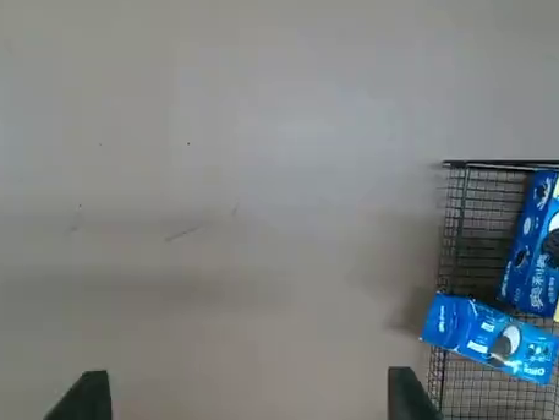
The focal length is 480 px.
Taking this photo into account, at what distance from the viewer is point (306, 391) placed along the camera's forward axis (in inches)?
24.51

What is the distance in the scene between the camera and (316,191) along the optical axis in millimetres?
600

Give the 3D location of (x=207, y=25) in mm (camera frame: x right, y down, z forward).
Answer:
(-88, -225, 573)

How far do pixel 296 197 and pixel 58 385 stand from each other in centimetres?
38.7

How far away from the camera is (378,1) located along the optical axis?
0.583 m

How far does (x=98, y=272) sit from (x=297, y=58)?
14.35 inches

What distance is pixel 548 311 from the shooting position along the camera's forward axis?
56.5 cm

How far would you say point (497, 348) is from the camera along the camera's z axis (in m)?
0.517

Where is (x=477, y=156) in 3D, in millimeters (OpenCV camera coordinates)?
(255, -70, 608)

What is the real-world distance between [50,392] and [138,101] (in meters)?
0.386

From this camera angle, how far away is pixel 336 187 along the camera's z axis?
601mm

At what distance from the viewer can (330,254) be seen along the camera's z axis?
60.8cm

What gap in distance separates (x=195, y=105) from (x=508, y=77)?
1.309ft

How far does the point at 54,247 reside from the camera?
1.923 ft

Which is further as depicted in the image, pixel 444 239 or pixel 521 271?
pixel 444 239

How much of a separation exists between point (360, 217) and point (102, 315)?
35.0cm

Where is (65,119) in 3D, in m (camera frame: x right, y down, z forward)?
(-0.261, -0.110, 0.573)

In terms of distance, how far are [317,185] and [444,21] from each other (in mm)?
260

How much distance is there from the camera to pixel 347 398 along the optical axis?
62.7 cm
